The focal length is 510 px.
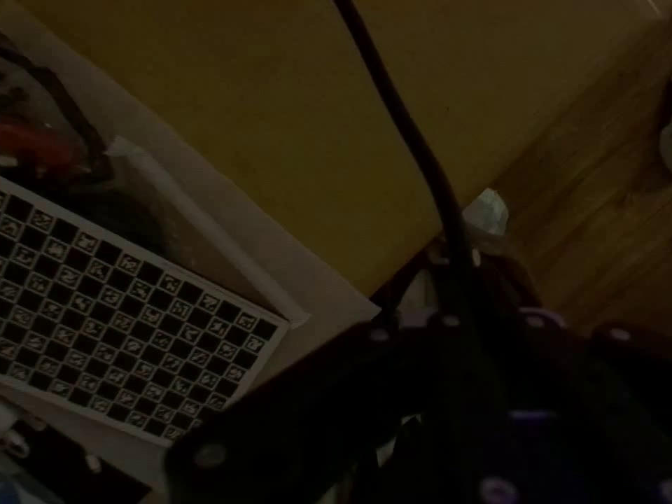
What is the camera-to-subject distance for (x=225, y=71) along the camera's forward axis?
0.473 metres

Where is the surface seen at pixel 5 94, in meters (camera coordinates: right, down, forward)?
(-0.278, -0.133, 0.457)

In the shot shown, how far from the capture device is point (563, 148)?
1.120 m

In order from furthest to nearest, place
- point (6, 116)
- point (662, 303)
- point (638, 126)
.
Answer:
point (662, 303)
point (638, 126)
point (6, 116)

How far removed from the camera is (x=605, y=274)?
3.921ft

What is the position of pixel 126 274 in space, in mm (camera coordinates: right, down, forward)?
(-193, 21, 492)

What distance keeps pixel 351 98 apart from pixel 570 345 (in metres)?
0.396

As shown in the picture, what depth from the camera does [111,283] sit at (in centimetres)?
49.4

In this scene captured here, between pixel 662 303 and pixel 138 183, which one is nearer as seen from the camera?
pixel 138 183

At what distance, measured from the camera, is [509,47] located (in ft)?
1.465

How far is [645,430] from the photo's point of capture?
78 mm

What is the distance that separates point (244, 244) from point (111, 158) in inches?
5.52

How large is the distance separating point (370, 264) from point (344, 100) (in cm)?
16.1

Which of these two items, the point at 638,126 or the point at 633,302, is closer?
the point at 638,126

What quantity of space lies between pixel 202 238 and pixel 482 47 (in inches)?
12.44

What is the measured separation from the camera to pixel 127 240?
48.6 cm

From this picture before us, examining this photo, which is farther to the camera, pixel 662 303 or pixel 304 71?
pixel 662 303

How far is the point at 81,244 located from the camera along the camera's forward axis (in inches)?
18.90

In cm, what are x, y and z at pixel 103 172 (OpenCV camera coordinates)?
(-20.9, -7.2, 48.1)

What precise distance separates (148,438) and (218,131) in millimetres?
329

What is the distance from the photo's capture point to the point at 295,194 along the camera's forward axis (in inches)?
19.75

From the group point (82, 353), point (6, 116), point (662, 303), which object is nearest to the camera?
point (6, 116)

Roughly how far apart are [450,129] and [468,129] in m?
0.017
